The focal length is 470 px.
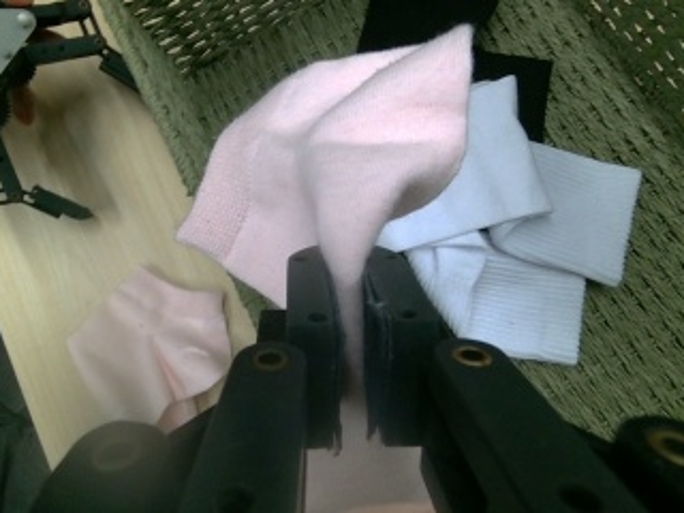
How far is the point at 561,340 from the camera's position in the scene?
26.6 cm

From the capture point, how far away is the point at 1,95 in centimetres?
25.9

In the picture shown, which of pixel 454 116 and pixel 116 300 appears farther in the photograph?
pixel 116 300

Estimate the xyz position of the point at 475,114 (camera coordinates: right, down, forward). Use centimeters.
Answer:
(7.4, -8.0, 26.9)

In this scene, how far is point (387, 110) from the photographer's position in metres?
0.105

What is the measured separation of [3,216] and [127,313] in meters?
0.137

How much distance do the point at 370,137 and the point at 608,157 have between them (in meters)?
0.240

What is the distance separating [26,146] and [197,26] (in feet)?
0.546

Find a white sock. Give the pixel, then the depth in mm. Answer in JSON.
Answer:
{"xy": [535, 244], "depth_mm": 267}

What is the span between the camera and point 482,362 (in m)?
0.071

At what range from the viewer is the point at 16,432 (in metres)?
0.411

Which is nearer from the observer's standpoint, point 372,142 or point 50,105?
point 372,142

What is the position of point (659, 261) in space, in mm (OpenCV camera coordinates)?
(179, 3, 279)

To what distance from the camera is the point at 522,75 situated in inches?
11.58

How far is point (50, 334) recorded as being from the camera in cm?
30.4

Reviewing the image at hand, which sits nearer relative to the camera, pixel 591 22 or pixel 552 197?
pixel 552 197

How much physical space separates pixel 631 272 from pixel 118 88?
35.8 cm

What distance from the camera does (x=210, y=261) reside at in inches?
11.91
